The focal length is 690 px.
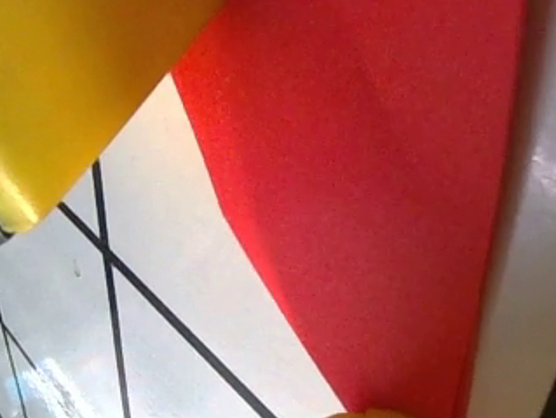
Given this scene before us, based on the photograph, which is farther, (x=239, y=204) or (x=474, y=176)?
(x=239, y=204)

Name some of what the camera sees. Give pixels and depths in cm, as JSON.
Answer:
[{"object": "creased red strip", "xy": [368, 67], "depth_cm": 6.8}]

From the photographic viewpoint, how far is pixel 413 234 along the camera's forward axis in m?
0.072

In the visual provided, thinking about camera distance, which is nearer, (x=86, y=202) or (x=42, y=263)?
(x=86, y=202)

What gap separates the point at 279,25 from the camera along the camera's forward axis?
2.98 inches

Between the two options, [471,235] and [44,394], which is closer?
[471,235]

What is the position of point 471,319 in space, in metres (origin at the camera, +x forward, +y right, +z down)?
(0.071, 0.020, 0.012)

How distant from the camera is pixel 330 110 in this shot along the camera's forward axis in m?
0.075

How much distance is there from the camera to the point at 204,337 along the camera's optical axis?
12.9 centimetres

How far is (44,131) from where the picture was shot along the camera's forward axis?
0.070 meters

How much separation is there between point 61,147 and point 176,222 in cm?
4.9

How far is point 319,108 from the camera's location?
0.249 feet

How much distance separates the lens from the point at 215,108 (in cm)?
9.2

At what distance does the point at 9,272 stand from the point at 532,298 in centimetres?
20.0

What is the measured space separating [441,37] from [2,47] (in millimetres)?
39

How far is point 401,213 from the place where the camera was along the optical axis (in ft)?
0.237

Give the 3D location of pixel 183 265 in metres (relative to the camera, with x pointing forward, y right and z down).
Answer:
(0.124, -0.016, 0.010)

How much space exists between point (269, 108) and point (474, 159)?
1.14 inches
